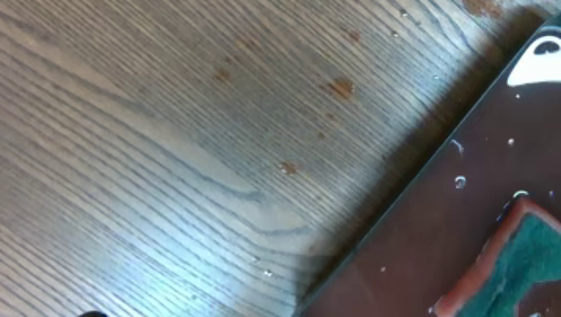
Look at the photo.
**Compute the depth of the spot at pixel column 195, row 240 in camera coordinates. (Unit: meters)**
Somewhere near 0.342 m.

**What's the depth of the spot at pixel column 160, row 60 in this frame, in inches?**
Estimated at 12.5 in.

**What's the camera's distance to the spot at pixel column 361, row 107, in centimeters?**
30.7 cm or so.

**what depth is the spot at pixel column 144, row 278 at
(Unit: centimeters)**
35.3 cm from the camera.

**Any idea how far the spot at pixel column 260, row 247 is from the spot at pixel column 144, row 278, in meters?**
That's roughly 0.081 m.

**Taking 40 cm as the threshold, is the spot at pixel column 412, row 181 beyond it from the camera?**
No

